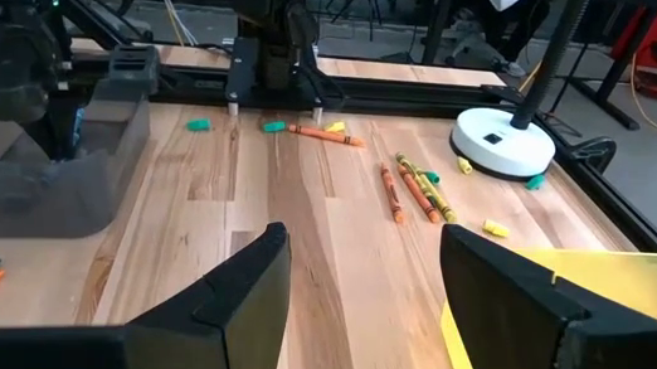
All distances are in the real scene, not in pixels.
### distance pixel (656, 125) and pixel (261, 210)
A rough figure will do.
328 centimeters

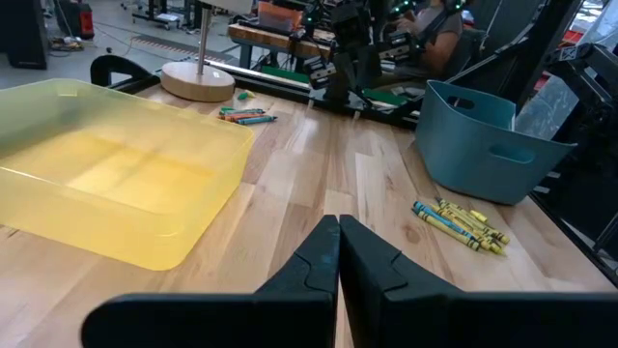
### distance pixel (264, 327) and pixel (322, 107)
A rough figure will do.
71 centimeters

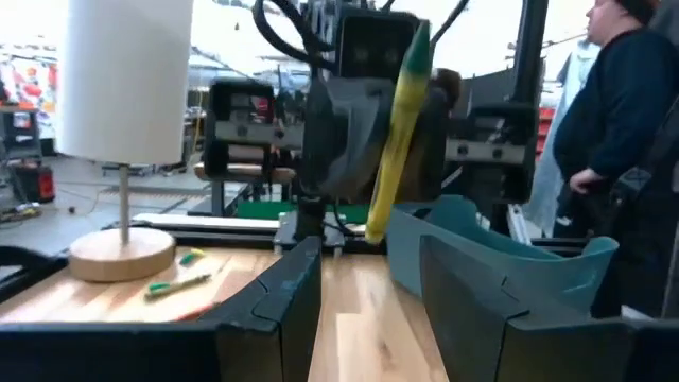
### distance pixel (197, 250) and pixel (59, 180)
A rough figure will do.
521 centimeters

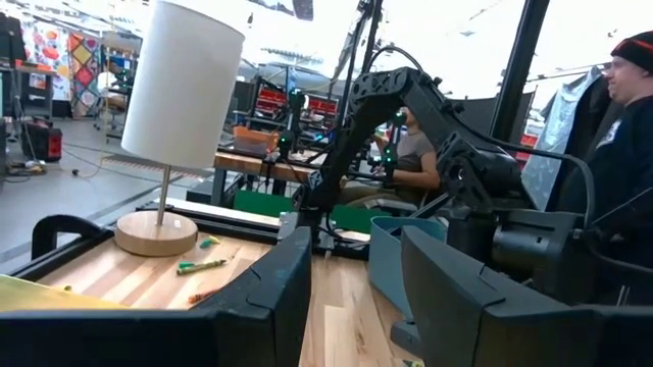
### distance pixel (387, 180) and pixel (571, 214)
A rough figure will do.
159 centimeters

